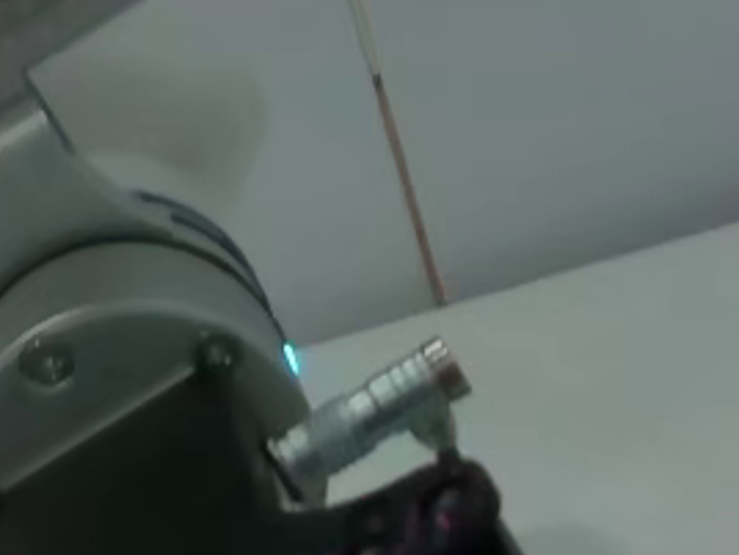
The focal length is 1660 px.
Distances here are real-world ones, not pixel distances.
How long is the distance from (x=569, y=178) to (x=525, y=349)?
8.7 cm

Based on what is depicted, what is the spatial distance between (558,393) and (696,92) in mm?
155

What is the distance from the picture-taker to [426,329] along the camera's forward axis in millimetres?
710

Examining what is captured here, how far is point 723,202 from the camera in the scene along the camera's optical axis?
727mm

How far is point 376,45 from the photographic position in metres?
0.680

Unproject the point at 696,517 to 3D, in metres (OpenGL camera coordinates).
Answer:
(0.105, -0.077, -0.535)

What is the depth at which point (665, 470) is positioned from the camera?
1.852 ft

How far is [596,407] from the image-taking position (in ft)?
2.018

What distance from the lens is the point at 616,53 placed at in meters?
0.692

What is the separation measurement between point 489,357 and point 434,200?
80 millimetres

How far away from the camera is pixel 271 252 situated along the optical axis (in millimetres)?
714

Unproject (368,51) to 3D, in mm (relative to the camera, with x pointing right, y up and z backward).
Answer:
(-1, 91, -680)

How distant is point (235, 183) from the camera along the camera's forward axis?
69.9cm

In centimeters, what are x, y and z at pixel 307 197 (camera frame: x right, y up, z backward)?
(-2.6, 3.4, -70.5)

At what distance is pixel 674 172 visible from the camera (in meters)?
0.719

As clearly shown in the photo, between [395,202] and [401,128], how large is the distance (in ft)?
0.109

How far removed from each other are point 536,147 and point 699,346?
12.1cm
